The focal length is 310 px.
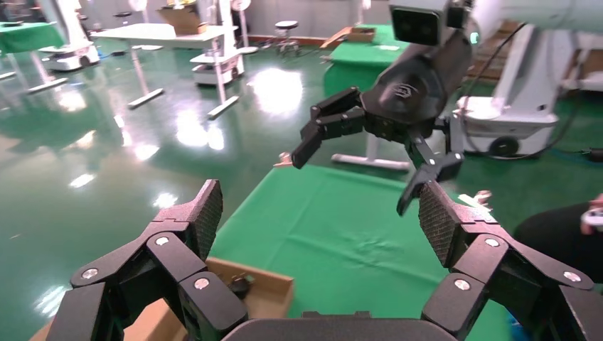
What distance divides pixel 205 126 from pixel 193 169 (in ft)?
2.498

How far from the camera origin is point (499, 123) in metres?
2.206

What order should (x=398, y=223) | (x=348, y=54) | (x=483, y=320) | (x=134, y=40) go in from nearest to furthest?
(x=483, y=320) → (x=398, y=223) → (x=348, y=54) → (x=134, y=40)

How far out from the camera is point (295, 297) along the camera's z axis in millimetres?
580

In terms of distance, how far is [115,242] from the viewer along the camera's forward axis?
71.67 inches

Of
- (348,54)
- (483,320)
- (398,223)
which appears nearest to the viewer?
(483,320)

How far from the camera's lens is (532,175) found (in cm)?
219.2

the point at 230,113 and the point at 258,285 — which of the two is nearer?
the point at 258,285

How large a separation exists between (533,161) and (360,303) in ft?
8.015

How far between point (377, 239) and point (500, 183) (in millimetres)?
1868

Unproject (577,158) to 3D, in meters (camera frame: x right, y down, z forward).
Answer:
(2.133, -0.126, 2.378)

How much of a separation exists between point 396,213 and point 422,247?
0.113m

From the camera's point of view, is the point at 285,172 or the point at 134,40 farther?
the point at 134,40

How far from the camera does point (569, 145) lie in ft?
8.276

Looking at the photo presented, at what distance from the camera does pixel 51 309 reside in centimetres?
146.1

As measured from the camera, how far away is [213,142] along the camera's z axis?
2.802 meters

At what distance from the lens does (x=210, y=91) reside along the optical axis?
3830 millimetres

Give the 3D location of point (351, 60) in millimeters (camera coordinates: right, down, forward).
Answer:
(277, -637, 1731)

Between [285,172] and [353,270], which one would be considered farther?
[285,172]

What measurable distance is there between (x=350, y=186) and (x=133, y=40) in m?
2.941

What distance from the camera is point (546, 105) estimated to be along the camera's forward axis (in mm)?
2079

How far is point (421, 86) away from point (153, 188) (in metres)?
2.300

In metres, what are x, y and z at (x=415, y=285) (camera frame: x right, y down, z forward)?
(0.222, 0.217, 0.602)
